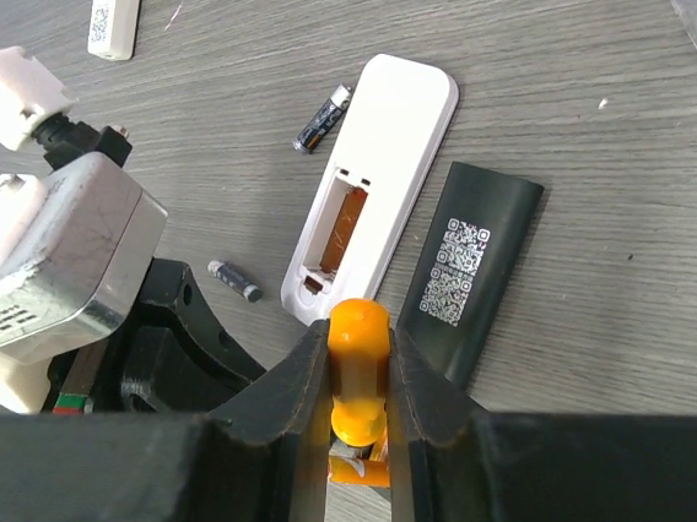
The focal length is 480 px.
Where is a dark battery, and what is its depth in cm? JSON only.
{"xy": [327, 117], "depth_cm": 24.4}
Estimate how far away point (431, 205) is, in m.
0.217
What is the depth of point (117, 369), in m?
0.148
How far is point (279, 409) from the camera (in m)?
0.080
